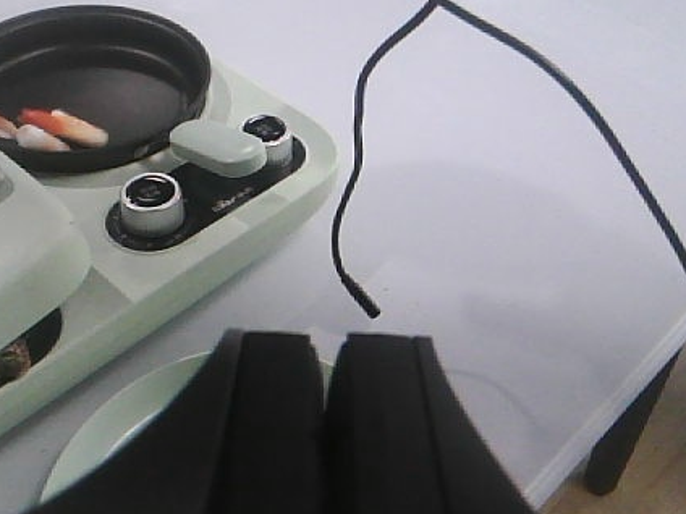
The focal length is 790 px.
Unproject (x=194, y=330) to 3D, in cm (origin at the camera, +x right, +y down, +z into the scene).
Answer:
(-8.6, 4.3, 46.3)

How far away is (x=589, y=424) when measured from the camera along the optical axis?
0.44m

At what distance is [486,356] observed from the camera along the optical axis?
467 millimetres

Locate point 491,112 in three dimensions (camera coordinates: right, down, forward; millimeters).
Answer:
(119, -116, 633)

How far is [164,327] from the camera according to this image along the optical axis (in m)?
0.46

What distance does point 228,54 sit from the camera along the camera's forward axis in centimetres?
66.8

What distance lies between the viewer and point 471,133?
2.004 ft

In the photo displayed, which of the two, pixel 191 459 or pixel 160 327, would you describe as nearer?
pixel 191 459

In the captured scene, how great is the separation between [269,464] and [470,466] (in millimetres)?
21

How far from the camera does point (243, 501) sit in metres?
0.08

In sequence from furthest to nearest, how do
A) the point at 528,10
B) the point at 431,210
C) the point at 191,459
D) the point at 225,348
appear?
the point at 528,10
the point at 431,210
the point at 225,348
the point at 191,459

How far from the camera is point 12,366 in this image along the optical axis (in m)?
0.35

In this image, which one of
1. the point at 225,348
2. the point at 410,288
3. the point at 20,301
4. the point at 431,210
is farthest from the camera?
the point at 431,210

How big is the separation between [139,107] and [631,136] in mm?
375

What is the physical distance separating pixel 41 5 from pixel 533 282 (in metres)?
0.50

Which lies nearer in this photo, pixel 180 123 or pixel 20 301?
pixel 20 301

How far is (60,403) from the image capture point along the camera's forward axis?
16.63 inches

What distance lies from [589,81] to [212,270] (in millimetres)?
399

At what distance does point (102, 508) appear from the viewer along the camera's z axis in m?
0.07

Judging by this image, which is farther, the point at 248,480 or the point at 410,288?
the point at 410,288

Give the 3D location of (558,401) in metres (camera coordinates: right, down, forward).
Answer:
(0.119, 0.080, 0.449)

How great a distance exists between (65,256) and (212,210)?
109mm

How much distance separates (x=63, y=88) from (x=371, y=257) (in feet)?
0.77
